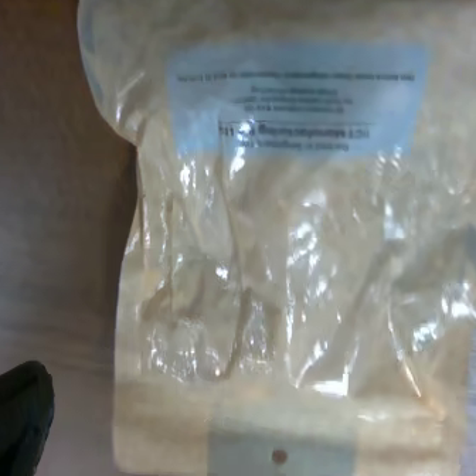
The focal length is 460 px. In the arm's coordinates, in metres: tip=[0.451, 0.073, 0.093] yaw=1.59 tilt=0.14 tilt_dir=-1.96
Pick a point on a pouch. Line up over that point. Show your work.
Pouch: at (302, 237)
Going straight down, the gripper lands at: (303, 222)
Offset right in the image ≈ 0.000 m
Offset up in the image ≈ -0.007 m
Image right, in the arm's axes = (cos(yaw), sin(yaw)) = (cos(1.59), sin(1.59)) = (-0.019, 1.000)
Image up, in the arm's axes = (-sin(yaw), cos(yaw)) = (-1.000, -0.019)
Move = offset right · image right + offset up · image up = 0.000 · (-0.019, 1.000) + (-0.007) · (-1.000, -0.019) = (0.007, 0.000) m
Goal = tip + move = (0.451, 0.073) + (0.007, 0.000) = (0.458, 0.073) m
Distance to move = √(0.007² + 0.000²) = 0.007 m
Lined up already (within 0.02 m)? 0.007 < 0.02, so yes
